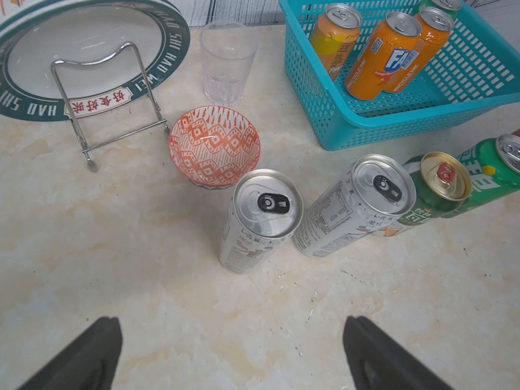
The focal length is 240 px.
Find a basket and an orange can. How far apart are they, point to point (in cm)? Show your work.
Basket: pixel (478, 75), depth: about 40.7 cm
Orange can: pixel (391, 42), depth: about 34.7 cm
Gap across the image: about 18.8 cm
Depth gap = 40.7 - 34.7 = 6.0 cm
Total distance = sqrt(gap across the image^2 + depth gap^2) = sqrt(18.8^2 + 6.0^2) = 19.7 cm
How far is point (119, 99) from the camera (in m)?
0.33
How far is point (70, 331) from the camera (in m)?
0.25
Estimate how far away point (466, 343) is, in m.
0.29
